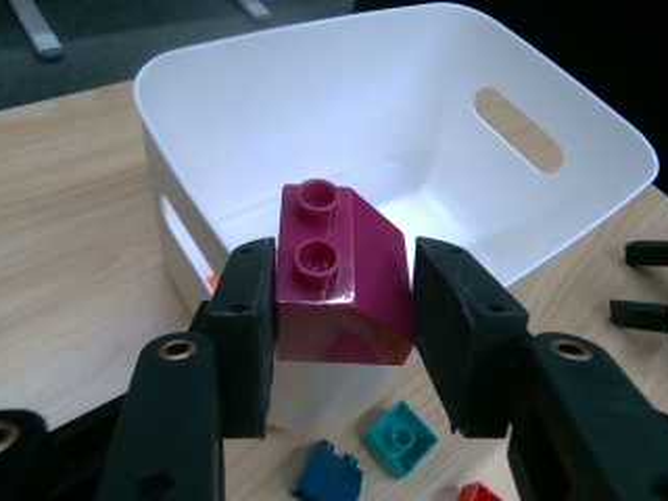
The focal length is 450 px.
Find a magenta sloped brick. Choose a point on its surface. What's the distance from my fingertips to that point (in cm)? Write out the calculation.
Where the fingertips would meet: pixel (342, 277), depth: about 11.2 cm
Magenta sloped brick: pixel (341, 261), depth: about 9.7 cm
Ahead = object depth - fingertip depth = 9.7 - 11.2 = -1.5 cm
Right of the fingertips: about -0.2 cm
Down from the fingertips: about -0.4 cm
Distance = sqrt(ahead^2 + right^2 + down^2) = sqrt((-1.5)^2 + (-0.2)^2 + (-0.4)^2) = 1.6 cm
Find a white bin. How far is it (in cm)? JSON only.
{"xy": [376, 101], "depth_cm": 35.2}
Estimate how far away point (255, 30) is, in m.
1.648
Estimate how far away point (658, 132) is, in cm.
80.7
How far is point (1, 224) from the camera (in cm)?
31.4
